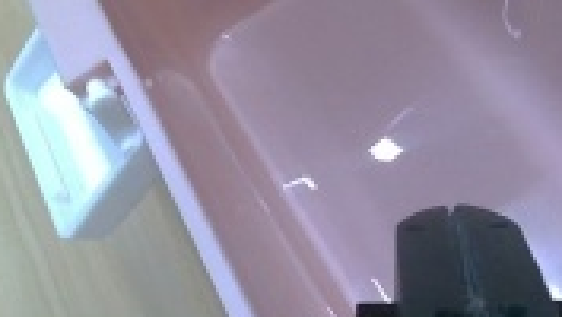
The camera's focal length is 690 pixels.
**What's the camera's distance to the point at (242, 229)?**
The camera is 23.2 centimeters from the point at (242, 229).

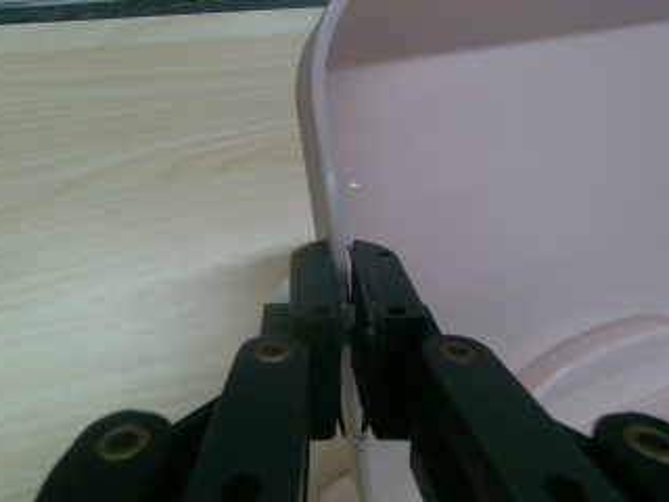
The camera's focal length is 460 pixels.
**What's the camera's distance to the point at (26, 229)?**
The camera is 24.1 centimeters from the point at (26, 229).

